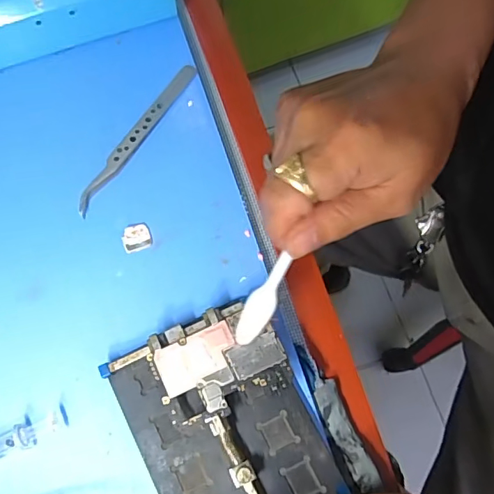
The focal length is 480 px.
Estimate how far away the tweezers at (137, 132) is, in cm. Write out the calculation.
Edge pixels: (193, 65), (78, 210)
True size across the line of sight ≈ 11.5 cm
Apparent size = √((193 - 78)² + (210 - 65)²) = 185 px
Depth = focal length × true size / apparent size = 480 × 11.5 / 185 = 29.8 cm
